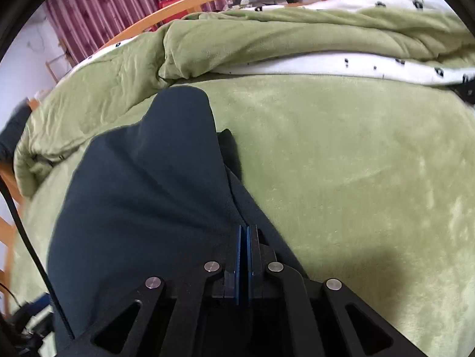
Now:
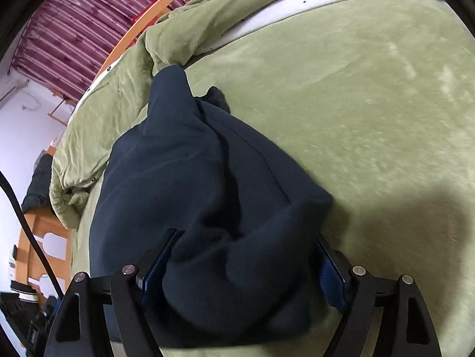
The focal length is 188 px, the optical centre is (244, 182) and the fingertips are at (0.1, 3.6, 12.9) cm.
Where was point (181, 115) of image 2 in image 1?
[194, 157]
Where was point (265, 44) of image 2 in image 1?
[295, 100]
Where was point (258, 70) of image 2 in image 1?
[284, 133]
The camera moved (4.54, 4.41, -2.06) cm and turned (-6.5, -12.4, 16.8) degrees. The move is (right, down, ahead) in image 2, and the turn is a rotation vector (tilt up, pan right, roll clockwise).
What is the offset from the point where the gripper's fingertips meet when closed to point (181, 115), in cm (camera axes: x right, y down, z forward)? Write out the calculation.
Same point in image 1: (194, 157)
Lens distortion: too large to triangulate
Estimated depth ≈ 16.6 cm
Right of the camera ≈ -6.1 cm
Down from the camera ≈ -6.5 cm
From the fingertips = (right, down, depth) - fingertips = (-6.1, -6.5, 16.6) - (0.1, 3.6, 12.9) = (-6.2, -10.1, 3.7) cm
Between the fingers? no
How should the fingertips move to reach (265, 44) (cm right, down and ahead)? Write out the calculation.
Same point in image 1: (295, 100)
Lens distortion: large, but it has little effect on this depth
With the camera's turn undone = (295, 100) rotated by (6.5, 12.4, -16.8) degrees = (312, 46)
Shift in x = 312 - 265 = 47 px
Pixels from centre = 312 - 244 = 68 px
Depth = (focal length × move right - pixels from centre × move ahead) / shift = (188 × 4.54 - 68 × (-2.06)) / 47 = (853.52 - (-140.08)) / 47 = 993.6 / 47 = 21.1 cm
Right of the camera ≈ 2.9 cm
Down from the camera ≈ -19.4 cm
From the fingertips = (right, down, depth) - fingertips = (2.9, -19.4, 21.1) - (0.1, 3.6, 12.9) = (2.8, -23.0, 8.2) cm
Between the fingers? no
